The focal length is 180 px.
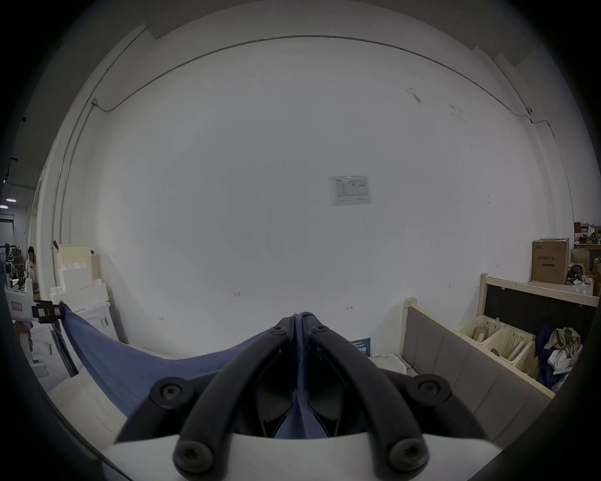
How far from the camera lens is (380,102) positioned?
2.953 ft

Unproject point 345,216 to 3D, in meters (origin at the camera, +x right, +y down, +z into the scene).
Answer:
(0.234, -0.131, 0.913)

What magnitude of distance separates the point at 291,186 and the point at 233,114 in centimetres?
67.2

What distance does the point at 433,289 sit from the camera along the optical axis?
89.6cm

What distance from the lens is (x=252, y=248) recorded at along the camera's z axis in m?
0.920

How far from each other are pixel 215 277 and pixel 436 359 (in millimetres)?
1170

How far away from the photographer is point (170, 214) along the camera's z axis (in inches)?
36.55

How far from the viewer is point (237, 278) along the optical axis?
0.918 meters

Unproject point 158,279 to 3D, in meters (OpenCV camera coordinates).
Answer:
(-0.956, 0.258, 0.925)

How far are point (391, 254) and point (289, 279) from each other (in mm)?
578

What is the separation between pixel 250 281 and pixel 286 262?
224 mm

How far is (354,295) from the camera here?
2.974 ft

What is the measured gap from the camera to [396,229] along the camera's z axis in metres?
0.907

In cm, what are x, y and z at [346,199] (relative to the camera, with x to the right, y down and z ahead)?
(24.7, -21.9, 91.4)

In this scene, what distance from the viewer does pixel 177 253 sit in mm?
925

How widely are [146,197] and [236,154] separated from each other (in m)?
0.748

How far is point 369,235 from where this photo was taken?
91.0 centimetres

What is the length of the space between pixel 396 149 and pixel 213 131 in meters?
1.172
